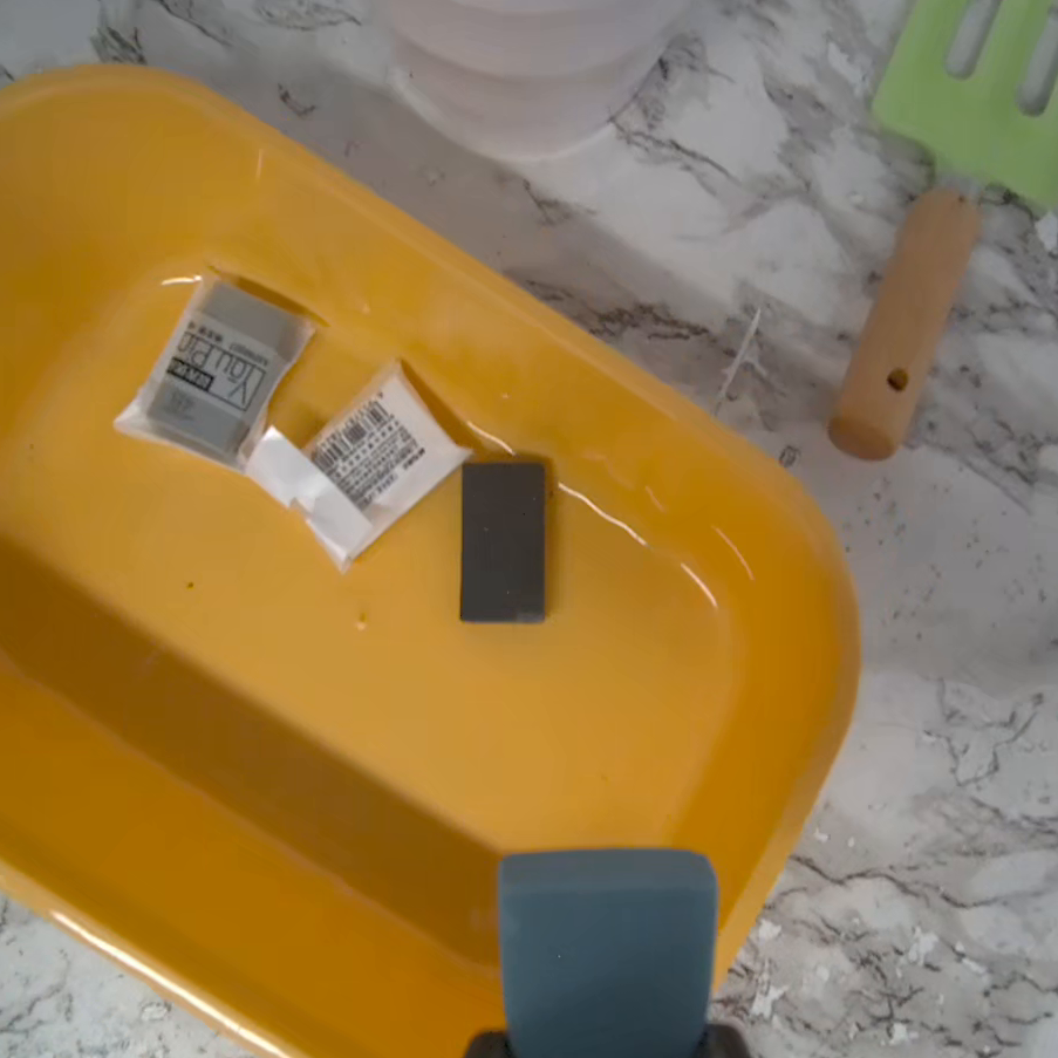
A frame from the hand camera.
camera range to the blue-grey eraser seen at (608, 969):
85 mm.
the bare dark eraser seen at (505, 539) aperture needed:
25 mm.
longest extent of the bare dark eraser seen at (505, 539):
46 mm.
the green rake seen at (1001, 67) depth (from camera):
262 mm.
